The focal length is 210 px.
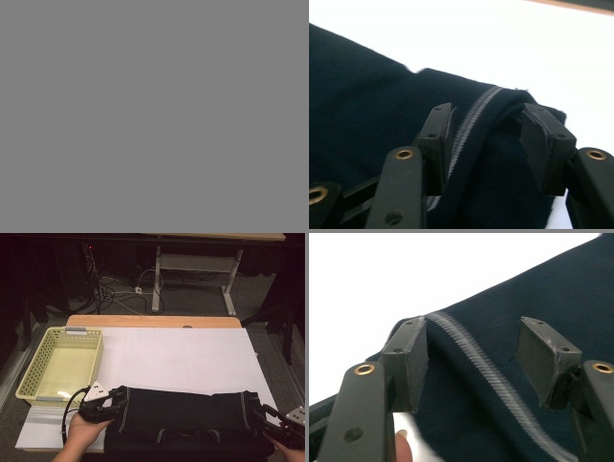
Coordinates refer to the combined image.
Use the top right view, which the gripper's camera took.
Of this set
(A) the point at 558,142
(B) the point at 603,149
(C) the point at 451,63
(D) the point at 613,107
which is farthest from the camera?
(C) the point at 451,63

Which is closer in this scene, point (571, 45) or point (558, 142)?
point (558, 142)

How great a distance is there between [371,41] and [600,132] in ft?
1.04

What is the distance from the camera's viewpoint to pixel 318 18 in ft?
1.19

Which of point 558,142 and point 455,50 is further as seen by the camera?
point 455,50

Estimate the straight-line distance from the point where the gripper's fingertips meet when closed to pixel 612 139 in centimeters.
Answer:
15.0

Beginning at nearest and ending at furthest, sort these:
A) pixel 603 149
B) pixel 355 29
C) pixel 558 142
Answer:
pixel 558 142 → pixel 603 149 → pixel 355 29

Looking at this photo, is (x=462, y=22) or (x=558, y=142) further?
(x=462, y=22)

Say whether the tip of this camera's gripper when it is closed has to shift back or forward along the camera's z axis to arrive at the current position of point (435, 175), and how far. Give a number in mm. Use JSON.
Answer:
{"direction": "back", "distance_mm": 33}

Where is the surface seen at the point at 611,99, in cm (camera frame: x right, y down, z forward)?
(16.9, -1.7, 22.4)

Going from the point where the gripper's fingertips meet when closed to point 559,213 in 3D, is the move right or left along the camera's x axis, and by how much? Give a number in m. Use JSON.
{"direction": "right", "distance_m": 0.056}

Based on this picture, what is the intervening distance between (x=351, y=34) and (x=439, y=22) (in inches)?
5.46

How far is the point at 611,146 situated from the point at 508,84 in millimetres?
120

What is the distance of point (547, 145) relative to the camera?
0.249 ft

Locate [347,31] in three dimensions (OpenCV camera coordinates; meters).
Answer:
(-0.178, -0.129, 0.330)

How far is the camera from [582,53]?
28.8cm

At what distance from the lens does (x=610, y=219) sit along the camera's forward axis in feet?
0.15

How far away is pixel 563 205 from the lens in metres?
0.15

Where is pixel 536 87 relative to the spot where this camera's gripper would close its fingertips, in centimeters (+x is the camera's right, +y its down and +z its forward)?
(7.4, -3.8, 12.7)

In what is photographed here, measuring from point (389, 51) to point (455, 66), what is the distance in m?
0.10

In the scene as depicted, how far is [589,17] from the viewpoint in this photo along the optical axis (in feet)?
1.22

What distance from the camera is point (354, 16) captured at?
0.37 metres

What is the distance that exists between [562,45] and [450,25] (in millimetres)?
180

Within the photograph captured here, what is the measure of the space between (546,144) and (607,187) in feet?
0.08

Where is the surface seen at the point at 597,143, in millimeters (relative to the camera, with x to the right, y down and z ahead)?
(125, 27, 184)

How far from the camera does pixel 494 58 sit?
0.914 feet

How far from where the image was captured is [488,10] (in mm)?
388
